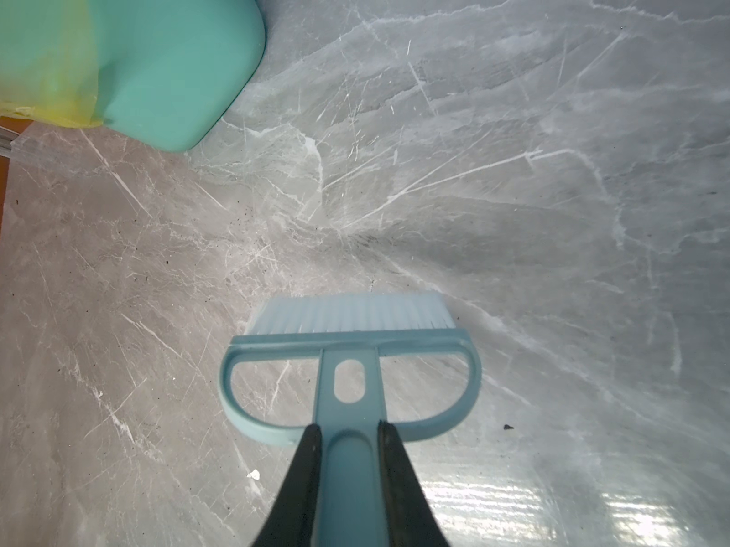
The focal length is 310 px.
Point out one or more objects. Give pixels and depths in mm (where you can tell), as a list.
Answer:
- teal bin (178,71): 261 mm
- dark crumb (508,427): 181 mm
- table (539,189): 188 mm
- blue brush (349,332)

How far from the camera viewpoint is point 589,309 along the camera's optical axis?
0.559 feet

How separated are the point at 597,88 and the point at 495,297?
12.7 centimetres

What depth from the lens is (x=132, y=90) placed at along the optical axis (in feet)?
0.824

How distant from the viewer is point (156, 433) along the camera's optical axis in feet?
0.998

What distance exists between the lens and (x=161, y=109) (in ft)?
0.912

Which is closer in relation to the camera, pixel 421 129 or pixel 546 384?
pixel 546 384

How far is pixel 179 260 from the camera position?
323mm

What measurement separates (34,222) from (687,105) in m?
0.818

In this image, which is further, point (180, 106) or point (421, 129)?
point (180, 106)

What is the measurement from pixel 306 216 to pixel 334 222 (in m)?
0.028

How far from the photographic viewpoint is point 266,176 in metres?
0.284

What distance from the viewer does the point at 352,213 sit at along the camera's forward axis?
240 mm

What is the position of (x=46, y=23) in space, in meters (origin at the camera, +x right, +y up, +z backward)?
(-0.200, 0.147, -0.178)

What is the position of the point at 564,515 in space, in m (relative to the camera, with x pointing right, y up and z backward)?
(0.101, -0.116, -0.167)

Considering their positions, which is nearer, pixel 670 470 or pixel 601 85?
pixel 670 470

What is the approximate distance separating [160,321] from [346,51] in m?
0.314

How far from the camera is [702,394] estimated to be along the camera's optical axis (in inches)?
5.91
